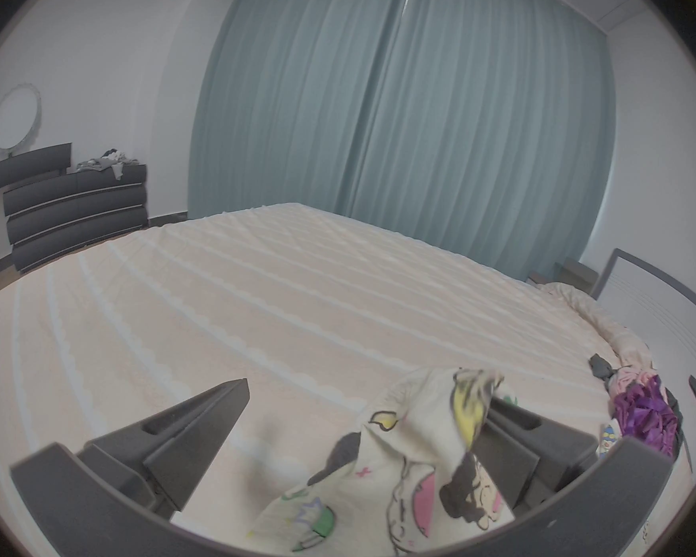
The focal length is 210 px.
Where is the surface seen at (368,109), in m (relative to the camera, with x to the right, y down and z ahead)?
(0.132, -1.025, 1.038)

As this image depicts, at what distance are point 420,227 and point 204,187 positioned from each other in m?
1.790

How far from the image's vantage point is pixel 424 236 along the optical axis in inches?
48.93

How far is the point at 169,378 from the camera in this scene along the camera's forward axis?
5.34 inches

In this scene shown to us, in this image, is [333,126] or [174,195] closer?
[333,126]

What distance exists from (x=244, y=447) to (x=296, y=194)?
4.705ft

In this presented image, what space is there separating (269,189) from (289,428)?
1.530 m

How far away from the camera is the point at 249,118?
1.191m

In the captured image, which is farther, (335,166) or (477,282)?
(335,166)

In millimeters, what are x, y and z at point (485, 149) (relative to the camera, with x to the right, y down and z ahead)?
(812, -757, 962)

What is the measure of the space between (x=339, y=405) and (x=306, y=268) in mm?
280

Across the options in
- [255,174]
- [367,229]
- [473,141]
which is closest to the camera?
[367,229]

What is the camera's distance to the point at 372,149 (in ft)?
3.703

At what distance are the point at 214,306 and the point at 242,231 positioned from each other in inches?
13.32

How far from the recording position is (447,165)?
105.8 centimetres

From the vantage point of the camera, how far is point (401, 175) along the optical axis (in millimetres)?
1147

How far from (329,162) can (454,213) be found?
84.2 cm

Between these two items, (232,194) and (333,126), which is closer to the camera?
(333,126)

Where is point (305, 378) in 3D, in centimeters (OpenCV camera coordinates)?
(-4.1, 9.7, 18.7)

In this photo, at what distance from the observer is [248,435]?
12.2 centimetres

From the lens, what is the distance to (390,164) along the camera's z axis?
1.139 m

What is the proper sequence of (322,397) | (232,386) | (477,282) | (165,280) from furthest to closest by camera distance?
1. (477,282)
2. (165,280)
3. (322,397)
4. (232,386)

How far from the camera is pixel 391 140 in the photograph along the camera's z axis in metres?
1.081
